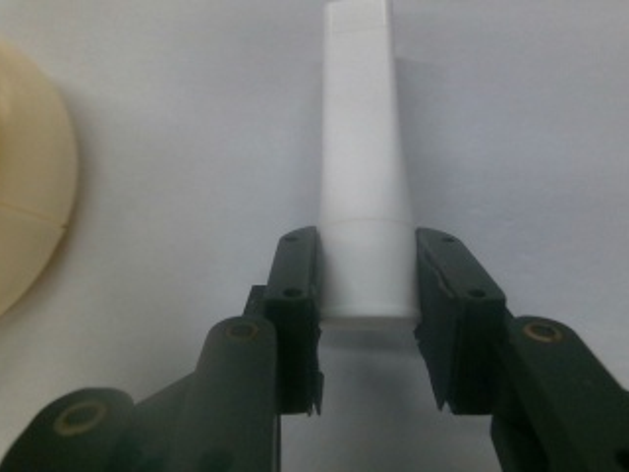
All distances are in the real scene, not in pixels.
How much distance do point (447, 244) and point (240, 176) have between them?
7.2 centimetres

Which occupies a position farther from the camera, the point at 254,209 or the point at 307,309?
the point at 254,209

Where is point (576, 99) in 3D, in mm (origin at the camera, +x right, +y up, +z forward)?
(80, 42, 127)

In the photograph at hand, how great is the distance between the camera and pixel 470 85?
0.131m

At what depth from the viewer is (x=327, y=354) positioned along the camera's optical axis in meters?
0.118

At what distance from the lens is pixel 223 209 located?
13.1 cm

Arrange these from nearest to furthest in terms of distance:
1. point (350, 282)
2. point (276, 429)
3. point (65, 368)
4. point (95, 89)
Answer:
point (276, 429)
point (350, 282)
point (65, 368)
point (95, 89)

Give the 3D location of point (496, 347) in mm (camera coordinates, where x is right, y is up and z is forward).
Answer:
(30, -18, 69)

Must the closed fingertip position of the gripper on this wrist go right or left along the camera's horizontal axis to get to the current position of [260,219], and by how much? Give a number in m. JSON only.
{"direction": "left", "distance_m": 0.028}

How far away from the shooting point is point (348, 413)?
114mm

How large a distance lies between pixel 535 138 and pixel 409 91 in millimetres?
40

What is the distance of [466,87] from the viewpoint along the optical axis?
0.131m

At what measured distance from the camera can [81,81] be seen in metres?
0.147

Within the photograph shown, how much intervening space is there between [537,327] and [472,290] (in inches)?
0.47

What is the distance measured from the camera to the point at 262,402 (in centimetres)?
5.5

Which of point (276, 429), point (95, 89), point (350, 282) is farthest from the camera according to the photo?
point (95, 89)

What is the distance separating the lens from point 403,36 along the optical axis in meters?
0.138

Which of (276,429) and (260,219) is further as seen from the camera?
(260,219)

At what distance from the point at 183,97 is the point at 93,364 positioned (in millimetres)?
87

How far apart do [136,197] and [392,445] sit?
0.341 ft

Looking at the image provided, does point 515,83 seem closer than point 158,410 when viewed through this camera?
No

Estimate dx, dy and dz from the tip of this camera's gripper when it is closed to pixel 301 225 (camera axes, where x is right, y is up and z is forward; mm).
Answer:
(-16, 10, 15)

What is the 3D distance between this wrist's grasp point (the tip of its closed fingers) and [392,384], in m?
0.035

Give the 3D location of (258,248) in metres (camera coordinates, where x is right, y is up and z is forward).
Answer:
(-0.016, -0.004, 0.127)

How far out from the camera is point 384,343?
0.117 m

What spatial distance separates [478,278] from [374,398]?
0.055 meters

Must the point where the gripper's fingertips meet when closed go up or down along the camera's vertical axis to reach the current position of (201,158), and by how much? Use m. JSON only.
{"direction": "up", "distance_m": 0.031}
